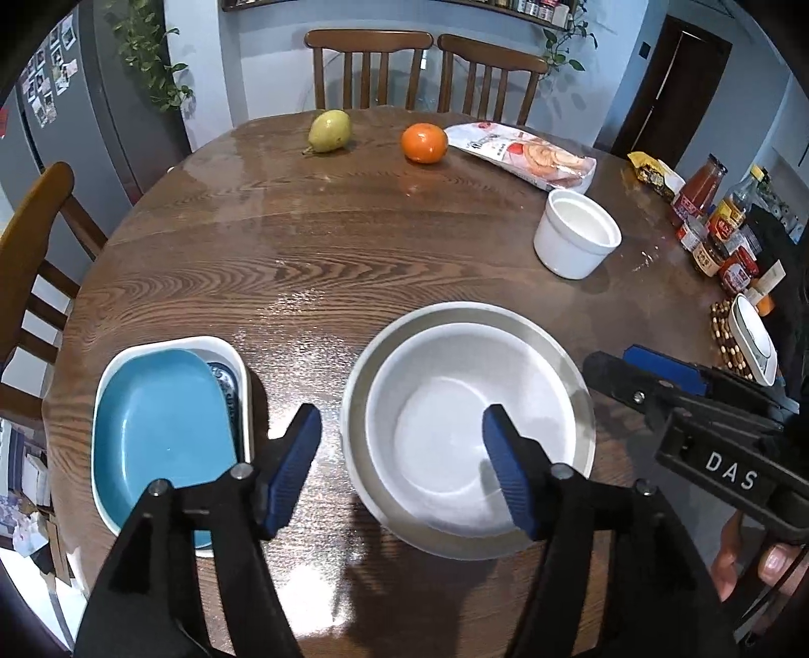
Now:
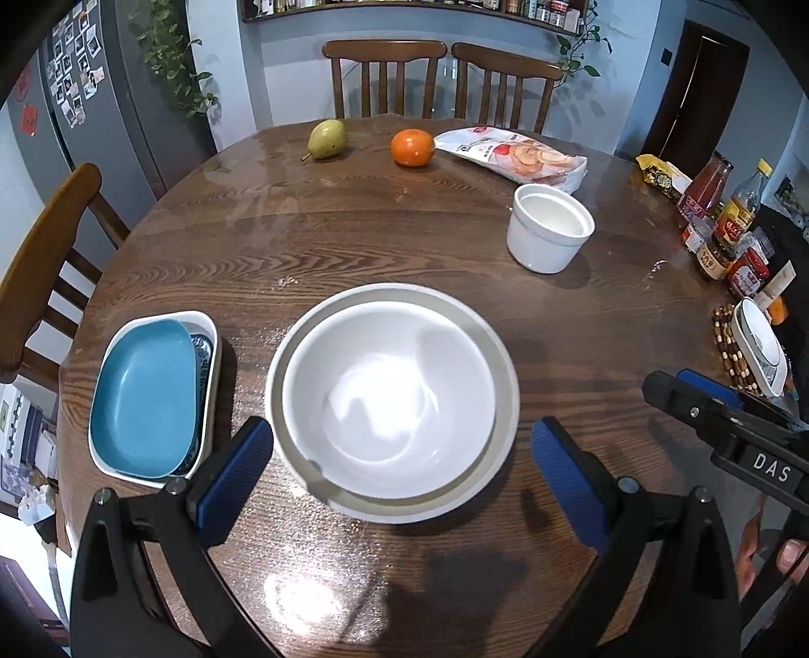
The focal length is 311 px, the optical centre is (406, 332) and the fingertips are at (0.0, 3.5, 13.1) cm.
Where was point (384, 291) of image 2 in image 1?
[452, 312]
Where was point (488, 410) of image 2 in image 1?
[569, 429]
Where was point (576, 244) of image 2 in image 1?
[606, 252]
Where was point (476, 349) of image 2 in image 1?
[549, 368]
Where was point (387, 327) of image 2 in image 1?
[460, 349]
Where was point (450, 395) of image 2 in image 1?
[520, 414]
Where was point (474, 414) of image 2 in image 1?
[549, 432]
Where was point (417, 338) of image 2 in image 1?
[488, 358]
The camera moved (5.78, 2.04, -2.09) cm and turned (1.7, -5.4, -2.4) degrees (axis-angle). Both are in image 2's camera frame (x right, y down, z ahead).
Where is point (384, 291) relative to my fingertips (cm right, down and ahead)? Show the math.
Same point in image 1: (452, 312)
Lens distortion: small
Without the rotation = (452, 312) rotated by (-1.7, 5.4, 2.4) degrees = (483, 324)
Parallax in x = 483 − 384 = 99 px
Pixels from centre = 483 − 406 = 77 px
Depth = (focal length × move right − pixels from centre × move ahead) / parallax = (311 × 5.78 − 77 × (-2.09)) / 99 = (1797.58 − (-160.93)) / 99 = 1958.51 / 99 = 19.8 cm
Right of the camera = (x − centre x) × depth / focal length = (384 − 406) × 19.8 / 311 = -1.4 cm
Down from the camera = (y − centre y) × depth / focal length = (291 − 332) × 19.8 / 311 = -2.6 cm
Offset = (right, down, depth) − fingertips = (-1.4, -2.6, 19.8) − (0.0, 3.5, 13.1) = (-1.4, -6.1, 6.7) cm
Would closing now pinch that exact spot? no
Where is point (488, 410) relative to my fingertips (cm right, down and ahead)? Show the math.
Same point in image 1: (569, 429)
Lens distortion: too large to triangulate
Depth ≈ 16.1 cm
Right of the camera ≈ 4.4 cm
Down from the camera ≈ 4.2 cm
Offset = (right, down, depth) − fingertips = (4.4, 4.2, 16.1) − (0.0, 3.5, 13.1) = (4.4, 0.7, 3.0) cm
Would closing now pinch that exact spot? no
